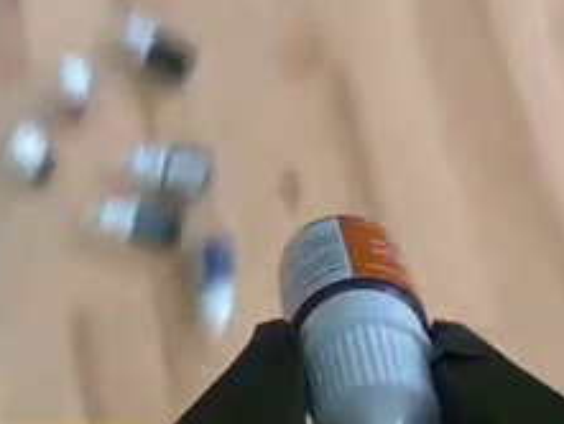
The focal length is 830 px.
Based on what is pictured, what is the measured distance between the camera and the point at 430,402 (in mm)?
93

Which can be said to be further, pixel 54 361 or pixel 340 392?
pixel 54 361

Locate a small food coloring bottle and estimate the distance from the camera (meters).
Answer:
[358,340], 0.096 meters

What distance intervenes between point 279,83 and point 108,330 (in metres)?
0.167

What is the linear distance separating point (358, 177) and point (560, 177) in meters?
0.120

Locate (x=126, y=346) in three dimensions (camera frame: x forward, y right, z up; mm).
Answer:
(422, -79, -68)

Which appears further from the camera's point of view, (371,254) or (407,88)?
(407,88)

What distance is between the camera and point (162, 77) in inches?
18.36

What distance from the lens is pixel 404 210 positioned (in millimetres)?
461

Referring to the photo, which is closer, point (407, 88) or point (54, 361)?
point (54, 361)

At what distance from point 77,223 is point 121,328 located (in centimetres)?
6.0

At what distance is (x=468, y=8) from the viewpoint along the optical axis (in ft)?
1.654

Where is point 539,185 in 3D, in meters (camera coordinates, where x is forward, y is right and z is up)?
(0.475, 0.148, 0.015)

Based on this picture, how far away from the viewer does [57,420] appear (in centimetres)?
40.7

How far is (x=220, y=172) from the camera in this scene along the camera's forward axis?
454 mm

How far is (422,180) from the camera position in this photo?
1.534 feet

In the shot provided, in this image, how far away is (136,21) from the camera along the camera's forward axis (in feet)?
1.516

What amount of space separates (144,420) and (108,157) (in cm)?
14.0
